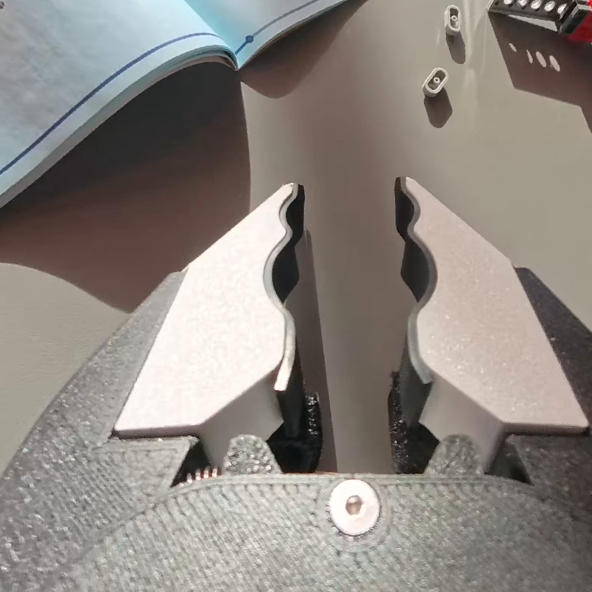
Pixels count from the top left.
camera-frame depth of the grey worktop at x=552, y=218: 17.0 cm
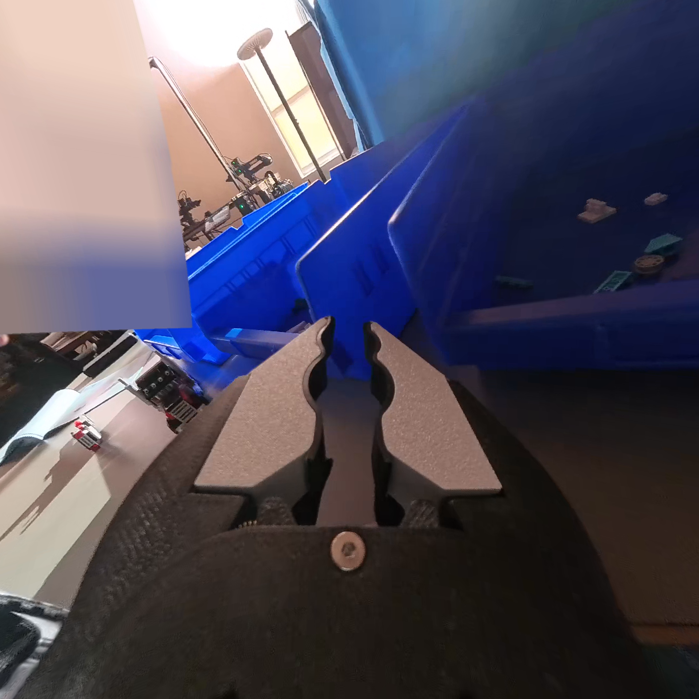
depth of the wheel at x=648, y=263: 16.1 cm
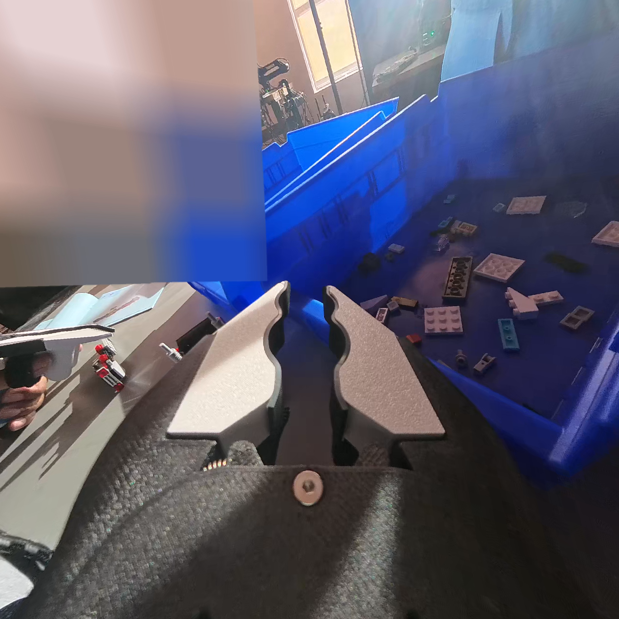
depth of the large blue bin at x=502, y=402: 10.2 cm
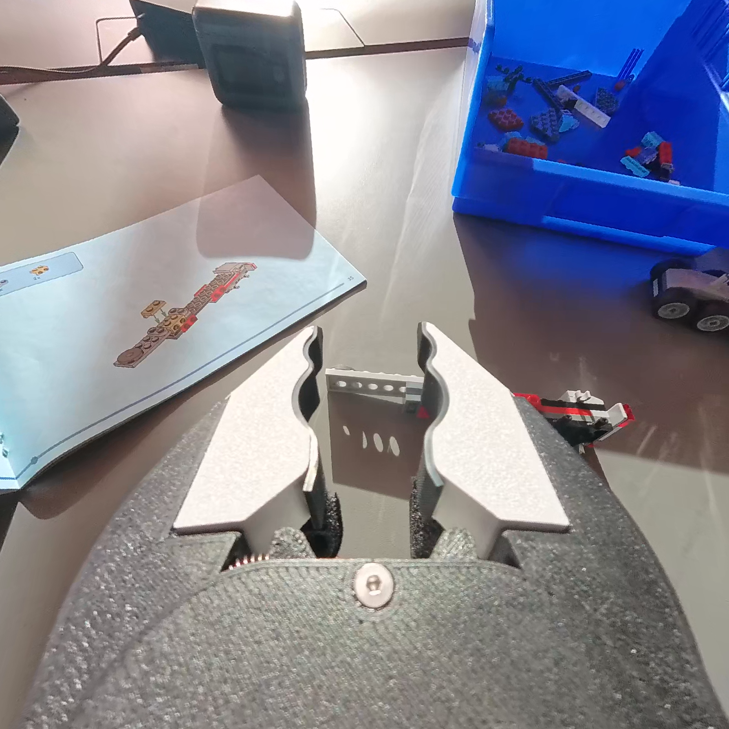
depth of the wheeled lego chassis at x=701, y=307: 20.0 cm
